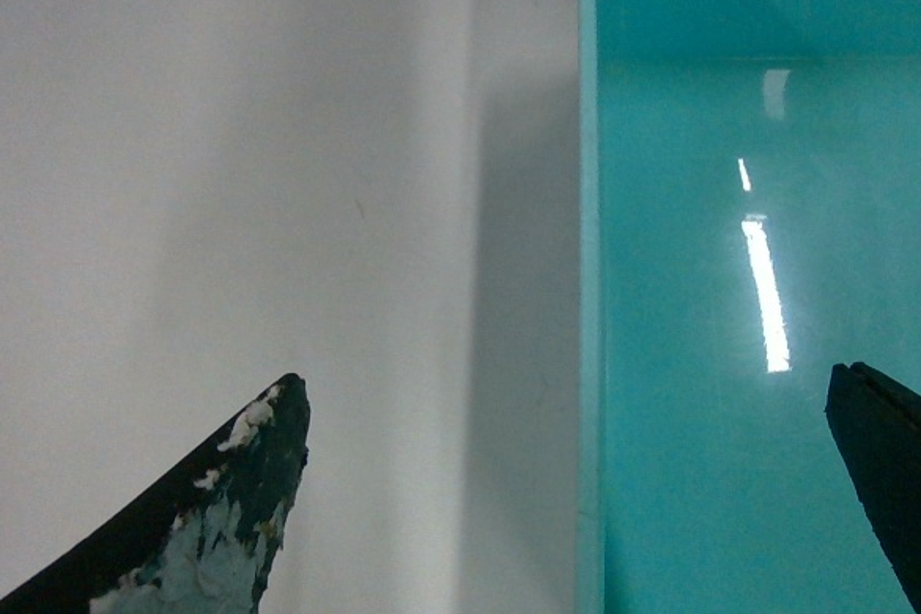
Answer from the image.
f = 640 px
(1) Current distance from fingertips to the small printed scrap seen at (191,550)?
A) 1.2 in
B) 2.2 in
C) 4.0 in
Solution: B)
